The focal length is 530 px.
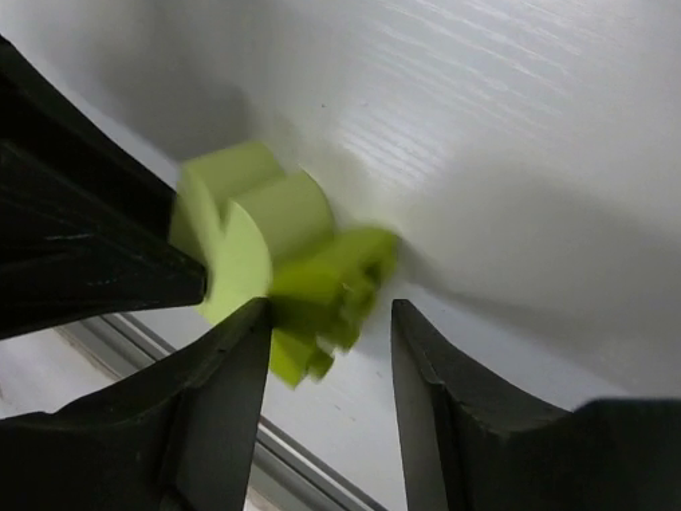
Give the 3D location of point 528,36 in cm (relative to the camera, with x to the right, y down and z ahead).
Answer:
(4.2, -4.9, 11.6)

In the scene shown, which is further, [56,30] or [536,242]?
[56,30]

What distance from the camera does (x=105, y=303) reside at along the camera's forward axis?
0.153 meters

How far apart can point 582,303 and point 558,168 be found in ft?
0.119

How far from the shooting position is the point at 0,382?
0.366m

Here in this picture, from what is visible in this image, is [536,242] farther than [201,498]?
Yes

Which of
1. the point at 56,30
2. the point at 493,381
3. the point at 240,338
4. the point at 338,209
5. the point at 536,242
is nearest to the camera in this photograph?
the point at 493,381

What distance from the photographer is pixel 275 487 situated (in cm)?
24.3

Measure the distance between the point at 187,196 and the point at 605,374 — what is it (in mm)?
128

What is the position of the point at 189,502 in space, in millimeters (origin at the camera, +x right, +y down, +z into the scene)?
(-22, 36, 77)

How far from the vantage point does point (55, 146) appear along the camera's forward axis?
14.9cm

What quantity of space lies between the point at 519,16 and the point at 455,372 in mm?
80

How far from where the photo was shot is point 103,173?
15.8cm

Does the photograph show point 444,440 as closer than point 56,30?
Yes

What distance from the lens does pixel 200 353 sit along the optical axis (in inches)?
3.95

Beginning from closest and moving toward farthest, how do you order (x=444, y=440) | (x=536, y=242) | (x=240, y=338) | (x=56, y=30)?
(x=444, y=440), (x=240, y=338), (x=536, y=242), (x=56, y=30)

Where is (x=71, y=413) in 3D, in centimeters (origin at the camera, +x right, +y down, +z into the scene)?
(-3.5, 2.1, 6.9)

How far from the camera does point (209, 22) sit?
16.0 centimetres

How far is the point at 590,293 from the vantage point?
0.432 ft

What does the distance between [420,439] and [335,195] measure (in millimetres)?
92

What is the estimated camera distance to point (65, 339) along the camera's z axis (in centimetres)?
28.6

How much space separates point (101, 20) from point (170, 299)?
0.346ft

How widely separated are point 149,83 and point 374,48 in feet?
0.298
